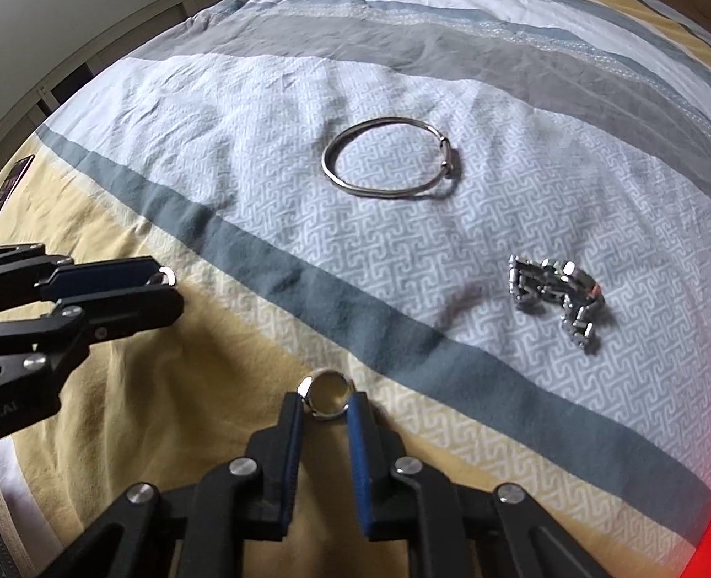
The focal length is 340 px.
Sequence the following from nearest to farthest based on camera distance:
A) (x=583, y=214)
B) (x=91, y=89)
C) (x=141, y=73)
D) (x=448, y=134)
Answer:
(x=583, y=214) → (x=448, y=134) → (x=141, y=73) → (x=91, y=89)

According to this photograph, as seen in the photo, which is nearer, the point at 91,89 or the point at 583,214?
the point at 583,214

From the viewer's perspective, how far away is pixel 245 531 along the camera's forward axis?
58mm

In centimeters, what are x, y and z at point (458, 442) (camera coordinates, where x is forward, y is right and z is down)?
(9.7, 3.4, 4.8)

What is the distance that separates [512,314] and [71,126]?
1.691 feet

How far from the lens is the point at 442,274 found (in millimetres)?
128

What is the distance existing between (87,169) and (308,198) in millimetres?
225

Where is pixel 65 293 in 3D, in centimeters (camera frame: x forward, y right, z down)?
(10.2, -11.9, -0.1)

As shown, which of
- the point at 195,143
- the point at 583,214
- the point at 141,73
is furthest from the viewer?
the point at 141,73

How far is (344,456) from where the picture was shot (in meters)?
0.10

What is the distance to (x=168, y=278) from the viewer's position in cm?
13.5

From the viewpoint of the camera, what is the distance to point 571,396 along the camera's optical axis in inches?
3.80

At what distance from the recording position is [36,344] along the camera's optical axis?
0.07 m

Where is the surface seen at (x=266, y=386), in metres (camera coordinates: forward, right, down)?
(0.117, -0.032, 0.036)

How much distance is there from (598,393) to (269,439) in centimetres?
11.2

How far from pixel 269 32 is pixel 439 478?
0.46 m

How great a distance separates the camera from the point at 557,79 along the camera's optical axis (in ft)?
0.65

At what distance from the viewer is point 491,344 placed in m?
0.11

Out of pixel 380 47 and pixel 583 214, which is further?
pixel 380 47

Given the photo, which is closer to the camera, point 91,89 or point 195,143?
point 195,143

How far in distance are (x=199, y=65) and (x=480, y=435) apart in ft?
1.35

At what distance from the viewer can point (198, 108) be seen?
9.03 inches

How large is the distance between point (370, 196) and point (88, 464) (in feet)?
0.60
